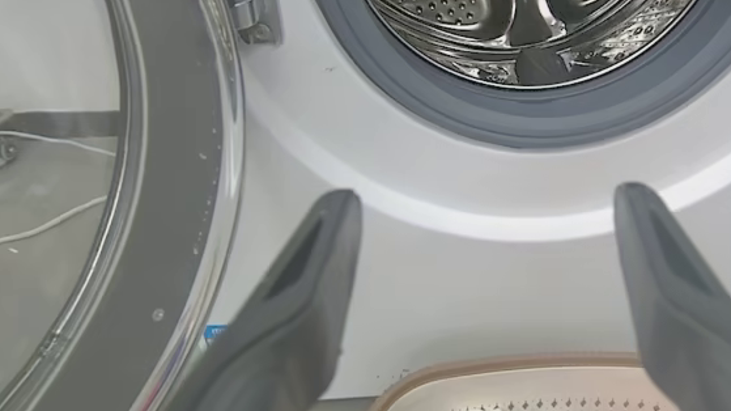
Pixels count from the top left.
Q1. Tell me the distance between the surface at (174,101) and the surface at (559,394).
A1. about 395 millimeters

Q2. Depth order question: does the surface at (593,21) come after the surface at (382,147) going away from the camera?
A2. yes

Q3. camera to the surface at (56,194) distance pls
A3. about 322 millimeters

